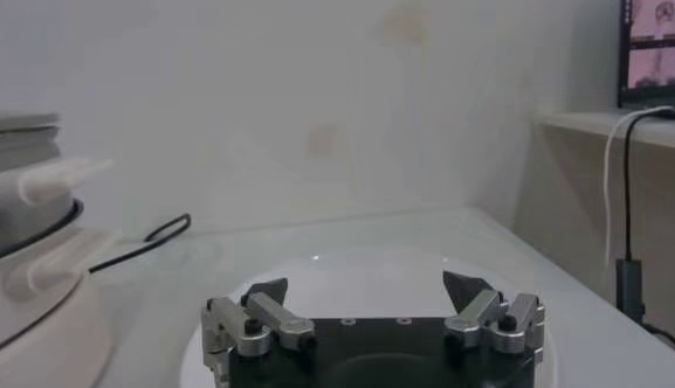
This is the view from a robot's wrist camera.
Which is nearer to the camera, would you say: pixel <662, 49> or pixel <566, 333>? Reply in plain English.

Pretty sure it's pixel <566, 333>.

i need the depth for pixel <209, 223>
(Unit: cm) Reply in plain English.

67.2 centimeters or so.

what depth is pixel <269, 205> at
(Unit: cm) Reply in plain English.

About 67.2 centimeters from the camera.

i need the depth for pixel <32, 46>
(Unit: cm) Reply in plain English.

Pixel <32, 46> sits about 57.5 centimeters away.

Say the depth of pixel <322, 18>. (Unit: cm) Reply in plain English.

Roughly 59.5 centimeters.

Checking: how far is pixel <119, 180> from my camera right now? (Unit: cm) Reply in plain English.

Somewhere near 63.9 centimeters.

Measure how far pixel <32, 46> and pixel <322, 18> are from each other. (Unit: cm) Reply in plain English.

The distance is about 42.9 centimeters.

